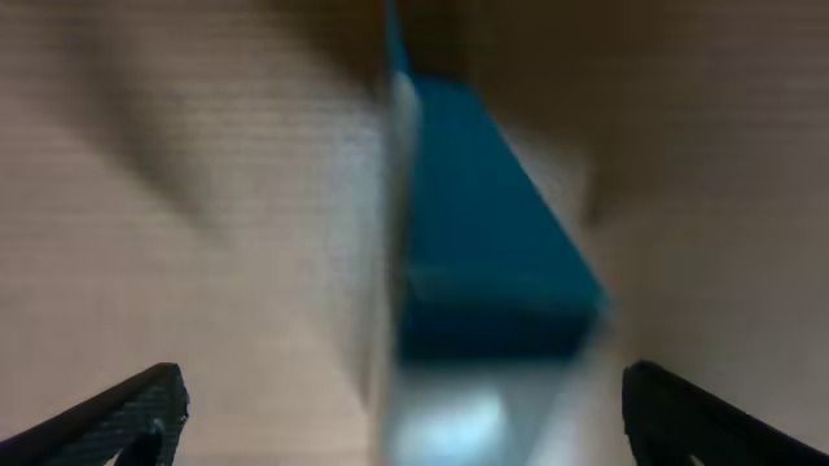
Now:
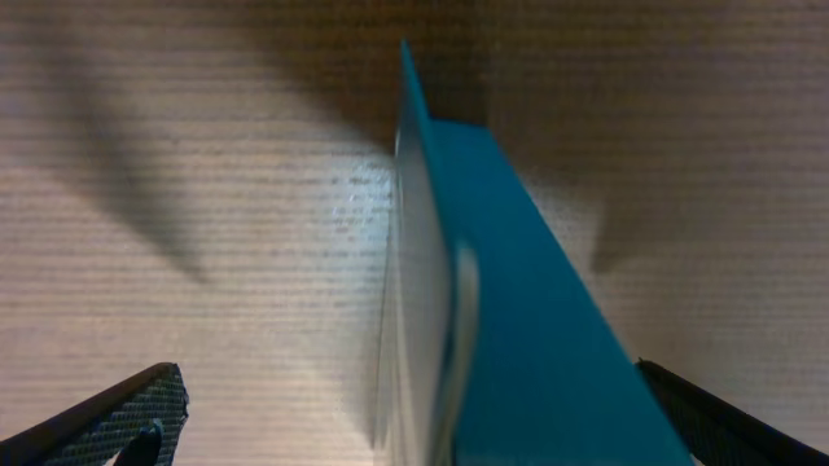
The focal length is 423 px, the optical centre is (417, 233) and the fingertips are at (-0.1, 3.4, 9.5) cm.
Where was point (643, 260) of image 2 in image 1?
[632, 217]
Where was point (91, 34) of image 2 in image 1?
out of view
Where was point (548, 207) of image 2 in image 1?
[538, 165]
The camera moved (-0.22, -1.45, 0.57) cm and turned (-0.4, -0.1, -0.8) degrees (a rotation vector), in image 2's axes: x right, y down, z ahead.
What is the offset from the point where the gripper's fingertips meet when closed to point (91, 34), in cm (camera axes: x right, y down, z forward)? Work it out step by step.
In image 1: out of view, so can't triangulate
Depth by eye ≈ 8.4 cm
Right of the camera ≈ -6.6 cm
Down from the camera ≈ -4.0 cm
Offset = (right, down, depth) - fingertips = (-6.6, -4.0, 8.4) - (-0.1, 3.4, 9.5) = (-6.5, -7.4, -1.1) cm
Would the fingertips close on that exact spot? no
